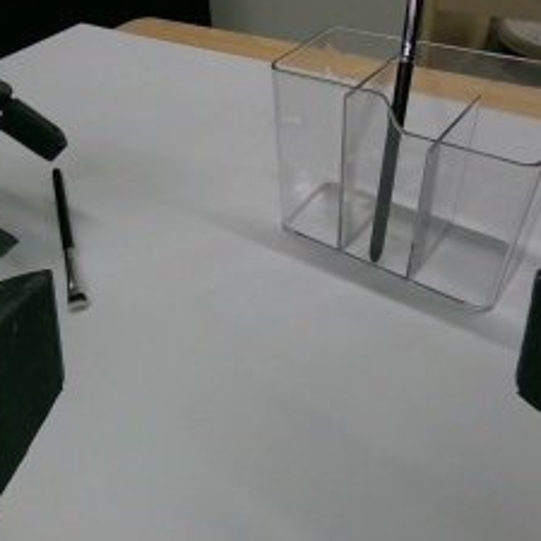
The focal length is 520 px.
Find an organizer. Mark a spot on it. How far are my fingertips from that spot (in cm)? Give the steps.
Where the fingertips would meet: pixel (283, 289), depth ~ 11.2 cm
Organizer: pixel (491, 102), depth ~ 24.9 cm
Forward = object depth - fingertip depth = 24.9 - 11.2 = 13.7 cm
Right of the fingertips ~ 11.1 cm
Down from the fingertips ~ -8.2 cm
Distance = sqrt(forward**2 + right**2 + down**2) = sqrt(13.7**2 + 11.1**2 + (-8.2)**2) = 19.4 cm
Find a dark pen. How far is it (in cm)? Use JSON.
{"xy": [78, 301], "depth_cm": 28.4}
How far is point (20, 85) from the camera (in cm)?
52.2
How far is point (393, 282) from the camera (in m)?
0.278
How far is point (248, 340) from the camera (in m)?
0.258
